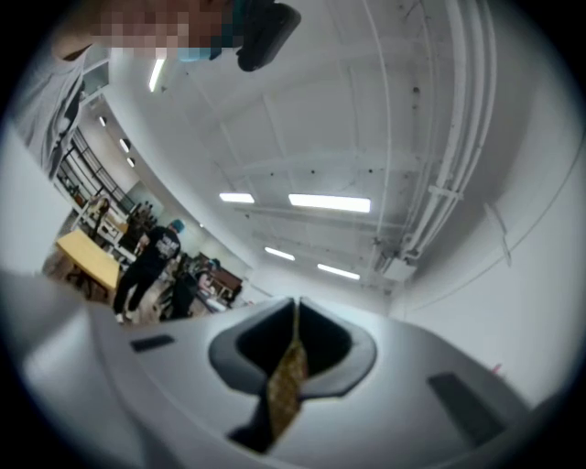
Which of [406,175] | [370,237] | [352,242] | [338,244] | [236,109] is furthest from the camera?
[338,244]

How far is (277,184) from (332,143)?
1.743 m

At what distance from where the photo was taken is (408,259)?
2.229 metres

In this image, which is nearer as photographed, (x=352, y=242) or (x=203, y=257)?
(x=352, y=242)

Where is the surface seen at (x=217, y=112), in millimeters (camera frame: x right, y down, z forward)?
(-1828, -2675, 2292)

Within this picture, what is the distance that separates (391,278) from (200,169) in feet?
20.306

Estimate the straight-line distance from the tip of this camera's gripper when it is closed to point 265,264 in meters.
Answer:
6.784

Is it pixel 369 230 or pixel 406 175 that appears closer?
pixel 406 175

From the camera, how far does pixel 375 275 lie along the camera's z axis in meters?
3.904

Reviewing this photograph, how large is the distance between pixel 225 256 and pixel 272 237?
335.1 cm

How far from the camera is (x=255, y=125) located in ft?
7.590

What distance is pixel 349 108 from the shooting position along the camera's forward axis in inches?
59.27

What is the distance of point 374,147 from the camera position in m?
1.764

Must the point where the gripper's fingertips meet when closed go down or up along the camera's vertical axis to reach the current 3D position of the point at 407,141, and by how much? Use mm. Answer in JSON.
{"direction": "up", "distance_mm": 1342}

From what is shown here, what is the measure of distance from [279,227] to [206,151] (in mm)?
3476

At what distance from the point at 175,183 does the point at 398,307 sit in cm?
715.2

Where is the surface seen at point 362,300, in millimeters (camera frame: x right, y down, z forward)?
(2308, 2559, 4344)

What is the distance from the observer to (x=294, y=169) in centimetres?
277.7

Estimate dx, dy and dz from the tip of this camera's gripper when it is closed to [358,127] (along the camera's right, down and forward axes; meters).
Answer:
(0.903, -1.558, 1.554)

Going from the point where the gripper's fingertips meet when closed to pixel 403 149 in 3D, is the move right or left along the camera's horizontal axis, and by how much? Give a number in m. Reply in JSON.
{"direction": "right", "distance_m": 1.594}

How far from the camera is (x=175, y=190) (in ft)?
10.101

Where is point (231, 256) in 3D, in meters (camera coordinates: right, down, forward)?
(-3.593, 1.479, 6.925)

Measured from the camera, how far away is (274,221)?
4.640 m

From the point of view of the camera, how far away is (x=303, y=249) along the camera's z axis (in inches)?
194.93

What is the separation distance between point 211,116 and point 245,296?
6.724m

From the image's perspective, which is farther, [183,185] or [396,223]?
[183,185]

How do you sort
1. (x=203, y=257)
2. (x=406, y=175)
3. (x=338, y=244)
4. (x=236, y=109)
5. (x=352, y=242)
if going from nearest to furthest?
(x=406, y=175) < (x=236, y=109) < (x=352, y=242) < (x=338, y=244) < (x=203, y=257)
